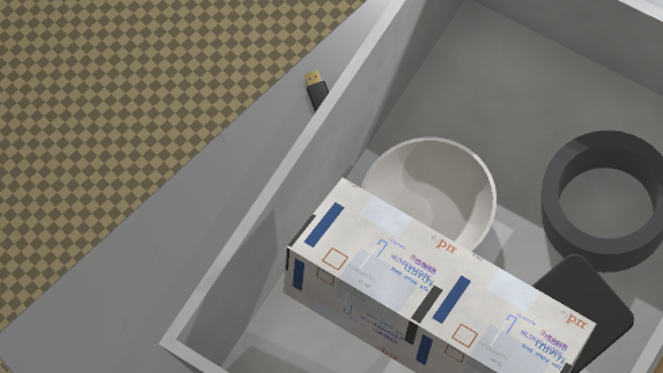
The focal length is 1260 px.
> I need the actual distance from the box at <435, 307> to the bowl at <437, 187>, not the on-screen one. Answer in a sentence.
That's roughly 187 millimetres.
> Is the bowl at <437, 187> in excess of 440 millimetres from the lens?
Yes.
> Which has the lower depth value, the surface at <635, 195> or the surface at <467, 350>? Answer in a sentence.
I'd say the surface at <467, 350>.
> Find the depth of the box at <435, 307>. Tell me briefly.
Approximately 854 millimetres.
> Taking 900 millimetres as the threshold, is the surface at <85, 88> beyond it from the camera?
Yes.
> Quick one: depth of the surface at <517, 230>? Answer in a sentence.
The camera is 1002 millimetres from the surface at <517, 230>.
